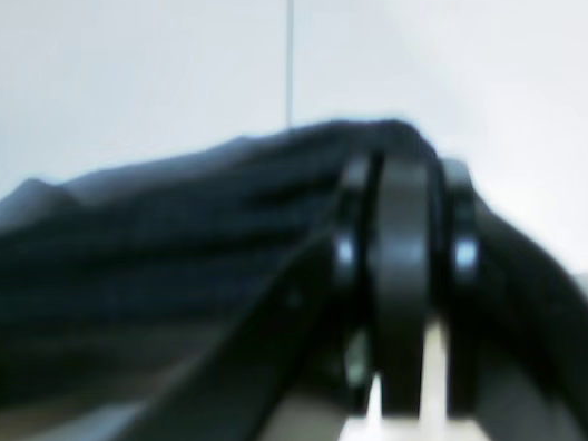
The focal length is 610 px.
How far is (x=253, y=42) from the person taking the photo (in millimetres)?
368

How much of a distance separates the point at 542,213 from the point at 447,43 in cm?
11.1

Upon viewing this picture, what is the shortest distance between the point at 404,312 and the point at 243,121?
11.13 inches

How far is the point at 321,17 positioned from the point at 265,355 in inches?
12.45

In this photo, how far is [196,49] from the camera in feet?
1.228

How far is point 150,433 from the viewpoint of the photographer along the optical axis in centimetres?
6.6

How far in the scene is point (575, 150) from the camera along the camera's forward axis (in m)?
0.315

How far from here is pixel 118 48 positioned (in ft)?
1.259

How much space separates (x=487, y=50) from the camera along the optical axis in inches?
13.21

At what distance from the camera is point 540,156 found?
12.54 inches

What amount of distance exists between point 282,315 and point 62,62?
34.6 centimetres

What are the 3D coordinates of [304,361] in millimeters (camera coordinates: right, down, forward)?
(2, 18, 77)

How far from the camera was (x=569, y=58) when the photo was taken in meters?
0.324

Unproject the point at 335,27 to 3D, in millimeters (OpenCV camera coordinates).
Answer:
(26, -110, 359)

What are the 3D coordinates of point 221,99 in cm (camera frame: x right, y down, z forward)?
(-3.8, -6.8, 36.6)

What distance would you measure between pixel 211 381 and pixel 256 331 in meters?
0.010

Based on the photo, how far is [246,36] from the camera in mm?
370
